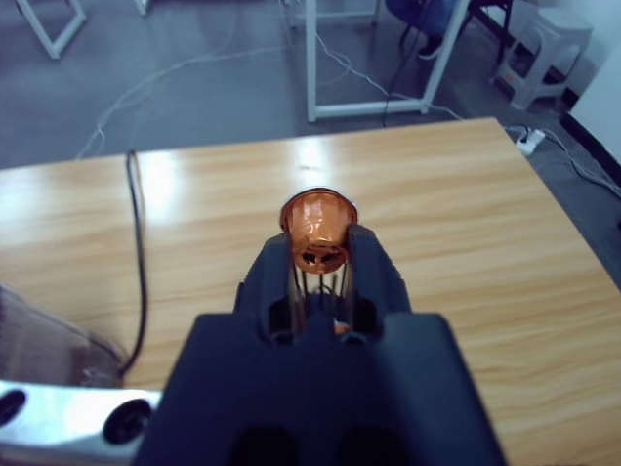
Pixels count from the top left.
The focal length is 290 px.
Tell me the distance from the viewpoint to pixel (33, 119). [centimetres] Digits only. 180
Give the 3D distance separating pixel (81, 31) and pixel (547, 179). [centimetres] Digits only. 360
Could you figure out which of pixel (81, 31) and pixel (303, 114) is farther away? pixel (81, 31)
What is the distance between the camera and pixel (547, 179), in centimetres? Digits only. 153
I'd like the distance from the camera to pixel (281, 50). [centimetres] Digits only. 227
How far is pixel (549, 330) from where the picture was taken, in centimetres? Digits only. 33
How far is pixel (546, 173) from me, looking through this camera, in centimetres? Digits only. 156
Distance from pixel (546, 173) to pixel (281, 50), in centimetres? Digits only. 197
